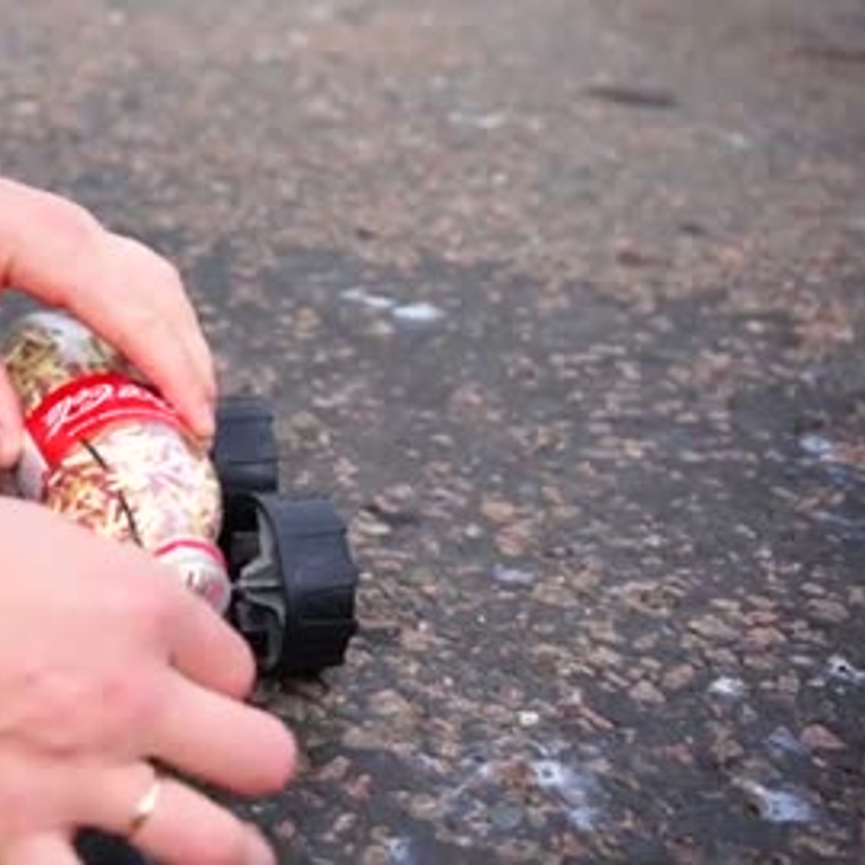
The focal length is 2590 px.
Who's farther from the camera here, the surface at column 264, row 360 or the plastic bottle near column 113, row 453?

The surface at column 264, row 360

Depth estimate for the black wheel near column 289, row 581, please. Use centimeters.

About 84.0 centimeters

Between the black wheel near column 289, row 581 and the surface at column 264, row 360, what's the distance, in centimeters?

About 31.2 centimeters

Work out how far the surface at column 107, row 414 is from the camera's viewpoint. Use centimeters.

About 84.3 centimeters

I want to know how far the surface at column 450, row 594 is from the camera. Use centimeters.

About 95.5 centimeters

